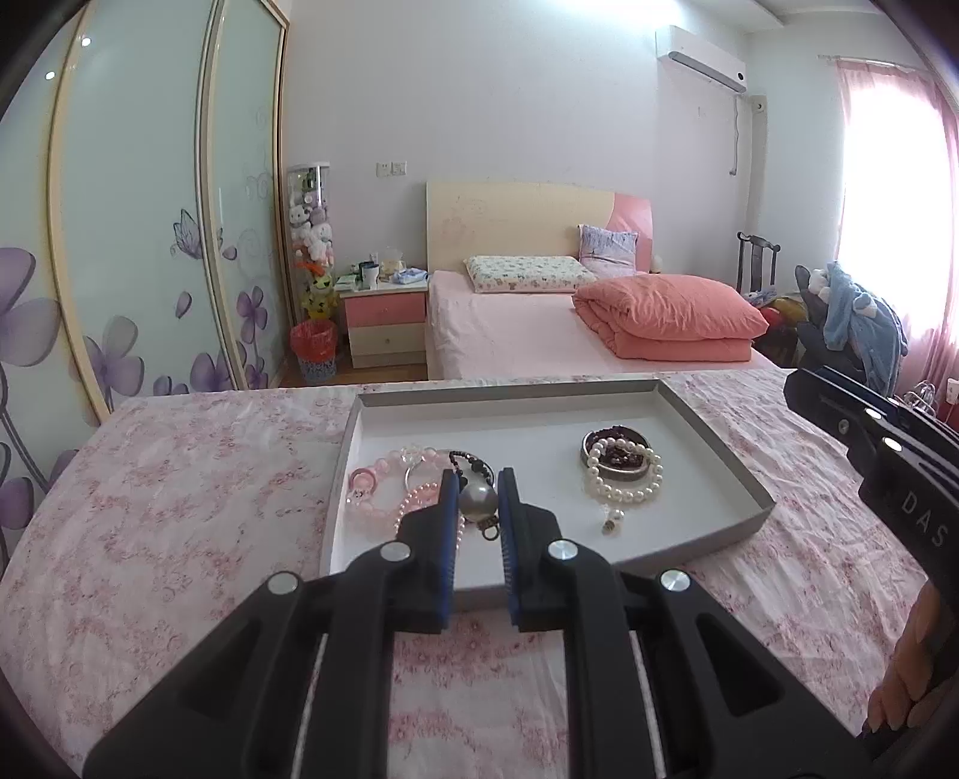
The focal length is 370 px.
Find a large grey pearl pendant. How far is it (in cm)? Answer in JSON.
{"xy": [478, 501], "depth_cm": 11.9}
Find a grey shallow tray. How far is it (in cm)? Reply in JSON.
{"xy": [531, 428], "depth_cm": 34.9}
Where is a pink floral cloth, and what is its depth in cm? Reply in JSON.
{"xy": [191, 496], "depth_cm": 24.5}
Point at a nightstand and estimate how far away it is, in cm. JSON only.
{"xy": [384, 317], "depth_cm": 189.5}
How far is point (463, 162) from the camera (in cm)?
186.3
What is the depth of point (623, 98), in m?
1.73
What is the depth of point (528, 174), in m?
1.96
